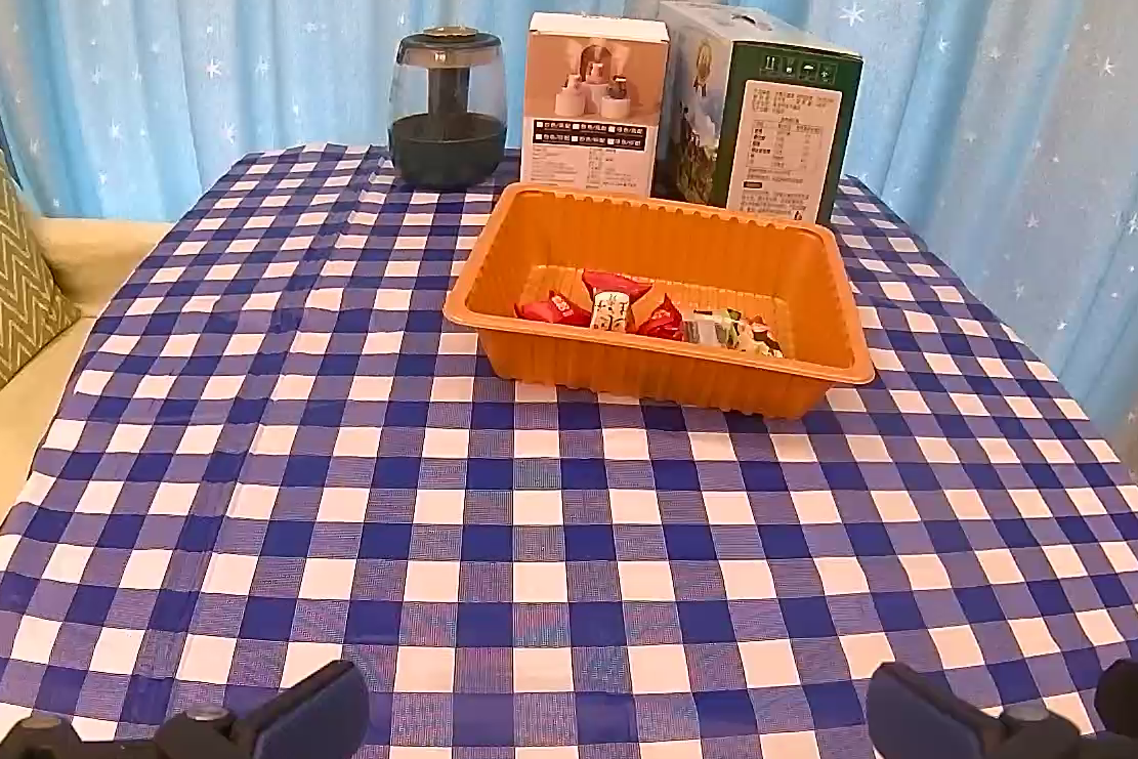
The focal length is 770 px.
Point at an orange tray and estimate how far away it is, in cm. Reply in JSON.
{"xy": [778, 270], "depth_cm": 61.3}
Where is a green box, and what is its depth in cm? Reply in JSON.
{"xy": [761, 99], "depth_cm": 60.2}
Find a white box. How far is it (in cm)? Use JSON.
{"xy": [596, 76], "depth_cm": 65.1}
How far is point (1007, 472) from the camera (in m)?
0.50
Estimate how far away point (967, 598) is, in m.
0.41
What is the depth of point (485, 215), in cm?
70.8
